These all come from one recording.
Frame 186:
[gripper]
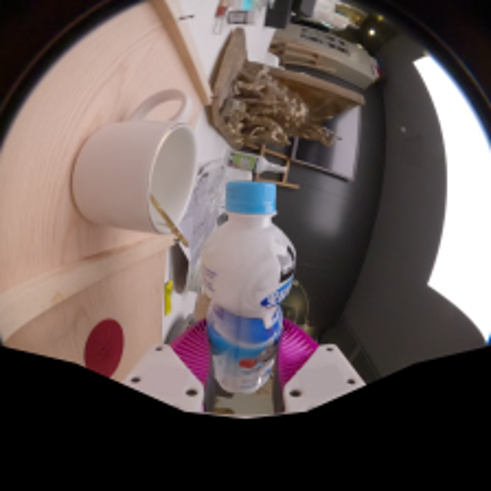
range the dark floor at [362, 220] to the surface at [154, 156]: 2.87 m
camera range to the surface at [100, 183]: 0.09 m
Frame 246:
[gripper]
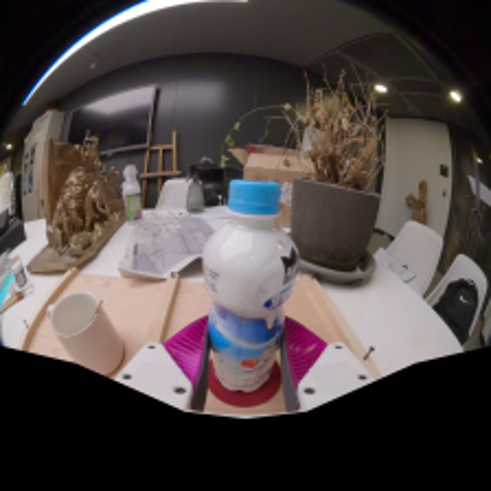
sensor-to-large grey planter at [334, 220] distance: 0.35 m
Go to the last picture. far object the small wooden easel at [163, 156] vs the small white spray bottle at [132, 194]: the small wooden easel
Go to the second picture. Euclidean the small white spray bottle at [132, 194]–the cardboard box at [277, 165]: 0.54 m
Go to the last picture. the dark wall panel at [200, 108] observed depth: 1.84 m
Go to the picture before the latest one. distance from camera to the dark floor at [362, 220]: 2.37 m
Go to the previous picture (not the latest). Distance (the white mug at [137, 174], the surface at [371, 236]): 3.02 m
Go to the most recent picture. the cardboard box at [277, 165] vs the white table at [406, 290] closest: the white table
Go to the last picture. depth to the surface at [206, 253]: 0.11 m
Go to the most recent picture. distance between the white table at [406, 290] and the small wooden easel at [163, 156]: 2.49 m
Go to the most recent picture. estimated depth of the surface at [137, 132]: 1.72 m
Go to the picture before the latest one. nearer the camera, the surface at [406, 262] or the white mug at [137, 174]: the white mug at [137, 174]
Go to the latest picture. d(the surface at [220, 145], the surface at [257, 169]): 1.74 m
